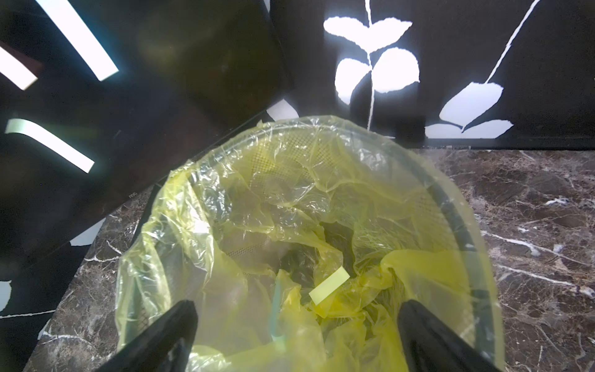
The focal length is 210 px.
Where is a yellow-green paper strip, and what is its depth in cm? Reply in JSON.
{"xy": [325, 288], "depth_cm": 32.4}
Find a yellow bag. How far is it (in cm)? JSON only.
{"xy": [308, 198], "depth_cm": 27.3}
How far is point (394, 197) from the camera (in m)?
0.160
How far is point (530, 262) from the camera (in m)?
0.313
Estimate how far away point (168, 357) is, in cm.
8.0
